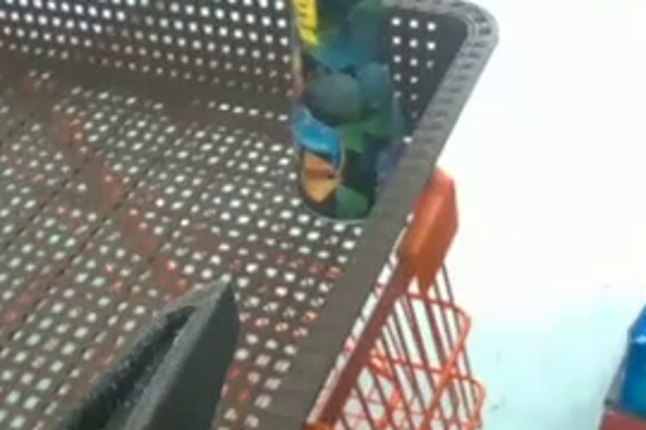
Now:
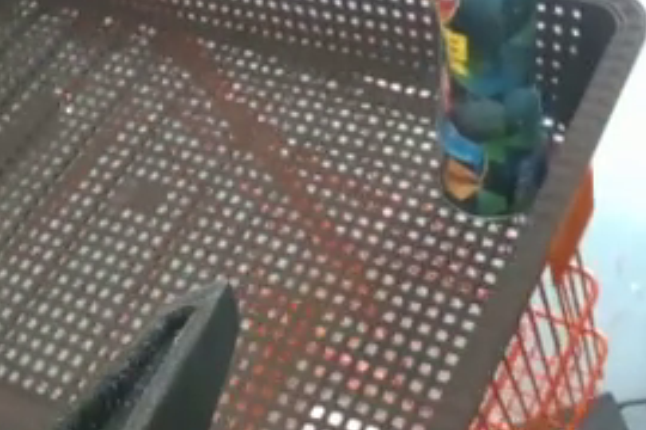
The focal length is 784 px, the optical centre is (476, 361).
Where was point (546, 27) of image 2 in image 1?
[402, 41]
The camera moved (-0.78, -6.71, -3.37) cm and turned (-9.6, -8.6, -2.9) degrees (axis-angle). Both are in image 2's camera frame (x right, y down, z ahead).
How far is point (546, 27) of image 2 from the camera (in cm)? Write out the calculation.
In image 1: (402, 41)
Lens distortion: small
Corrected for the turn = (402, 41) rotated by (9.6, 8.6, 2.9) degrees = (540, -125)
Parallax in y = -125 - 27 = -152 px
Pixels from centre = -125 - 361 = -486 px
Depth = (focal length * move down - pixels from centre * move ahead) / parallax = (784 * (-6.71) - (-486) * (-3.37)) / (-152) = (-5260.64 - 1637.82) / (-152) = -6898.46 / (-152) = 45.4 cm
